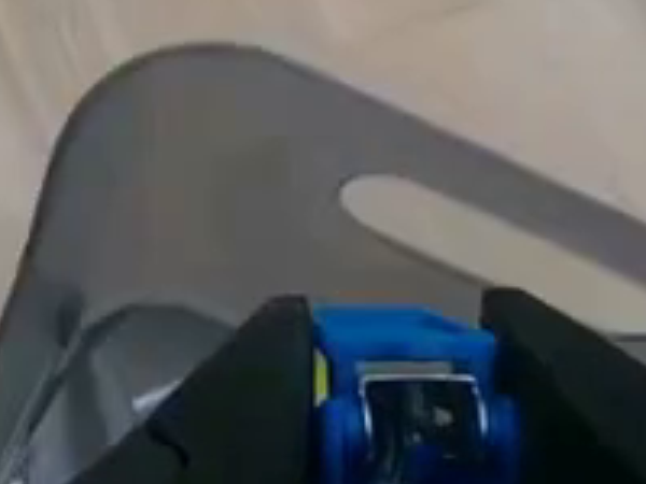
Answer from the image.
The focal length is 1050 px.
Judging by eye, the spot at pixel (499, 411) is 9.4 centimetres from the camera.
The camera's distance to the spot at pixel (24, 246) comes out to 20.8 centimetres.
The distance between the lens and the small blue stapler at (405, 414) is 9.2 centimetres.
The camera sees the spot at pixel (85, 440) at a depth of 18.7 centimetres.
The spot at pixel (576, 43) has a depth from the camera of 27.0 centimetres.
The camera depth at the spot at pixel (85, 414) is 18.8 centimetres.
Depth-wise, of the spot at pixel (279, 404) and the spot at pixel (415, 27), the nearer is the spot at pixel (279, 404).
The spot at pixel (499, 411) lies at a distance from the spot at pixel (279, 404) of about 2.4 centimetres.
